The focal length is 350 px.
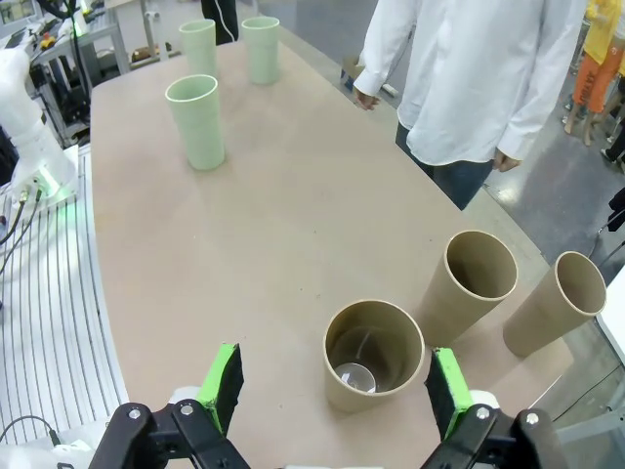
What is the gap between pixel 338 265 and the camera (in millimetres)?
515

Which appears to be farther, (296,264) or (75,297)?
(75,297)

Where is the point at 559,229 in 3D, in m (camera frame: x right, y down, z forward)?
(1.495, -0.114, 1.746)

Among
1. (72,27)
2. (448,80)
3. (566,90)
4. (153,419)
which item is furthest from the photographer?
(566,90)

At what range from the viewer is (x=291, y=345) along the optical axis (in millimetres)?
443

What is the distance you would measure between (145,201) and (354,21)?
3.47m

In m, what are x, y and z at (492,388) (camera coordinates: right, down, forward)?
(0.247, 0.192, 0.408)

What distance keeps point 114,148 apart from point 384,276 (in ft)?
2.06

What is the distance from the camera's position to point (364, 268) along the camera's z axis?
20.24 inches

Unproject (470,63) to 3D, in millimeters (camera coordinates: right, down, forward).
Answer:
(318, -371, 586)

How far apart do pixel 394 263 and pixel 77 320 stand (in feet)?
2.01

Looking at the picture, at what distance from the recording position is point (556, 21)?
44.4 centimetres

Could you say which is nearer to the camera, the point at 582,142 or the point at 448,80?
the point at 448,80

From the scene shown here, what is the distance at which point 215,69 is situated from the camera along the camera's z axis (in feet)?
2.61

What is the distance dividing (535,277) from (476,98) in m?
1.31

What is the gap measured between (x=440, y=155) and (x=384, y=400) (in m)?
0.66

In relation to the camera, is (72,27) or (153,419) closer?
(153,419)

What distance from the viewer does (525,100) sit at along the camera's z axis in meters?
0.61

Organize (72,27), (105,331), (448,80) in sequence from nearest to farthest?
(105,331) < (448,80) < (72,27)

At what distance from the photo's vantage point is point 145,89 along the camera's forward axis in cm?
81.3

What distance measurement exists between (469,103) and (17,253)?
113.4 centimetres

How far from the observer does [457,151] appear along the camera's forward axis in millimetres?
760

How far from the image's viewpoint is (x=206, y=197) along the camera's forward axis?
586mm
